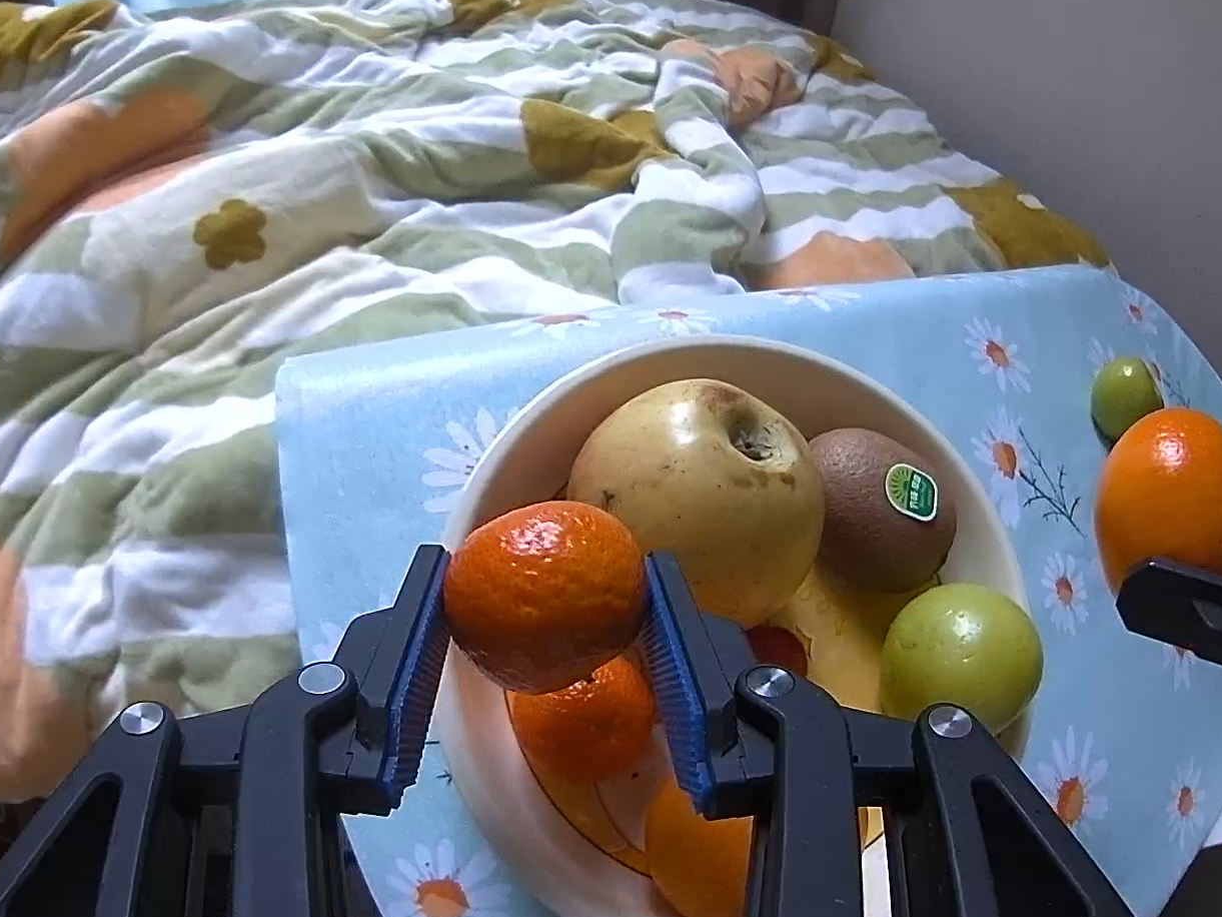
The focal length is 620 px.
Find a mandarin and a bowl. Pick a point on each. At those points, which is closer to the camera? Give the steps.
Mandarin: pixel (543, 592), depth ≈ 9.6 cm
Bowl: pixel (582, 872), depth ≈ 11.9 cm
Comparison: 9.6 < 11.9
Answer: mandarin
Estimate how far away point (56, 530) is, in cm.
33.3
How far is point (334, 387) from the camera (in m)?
0.219
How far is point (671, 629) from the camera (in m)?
0.094
